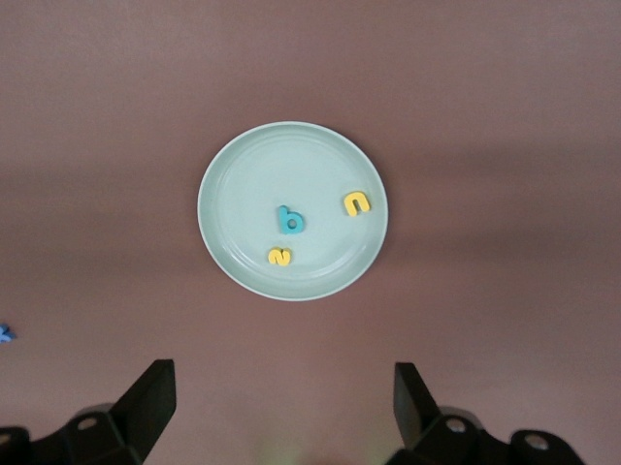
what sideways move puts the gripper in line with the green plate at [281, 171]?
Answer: left: 0.8 inches
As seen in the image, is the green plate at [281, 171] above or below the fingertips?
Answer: above
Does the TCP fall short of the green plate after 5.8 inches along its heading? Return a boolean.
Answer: true
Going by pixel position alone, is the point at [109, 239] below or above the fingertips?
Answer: above
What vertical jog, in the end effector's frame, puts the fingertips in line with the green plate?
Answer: up: 3.8 inches
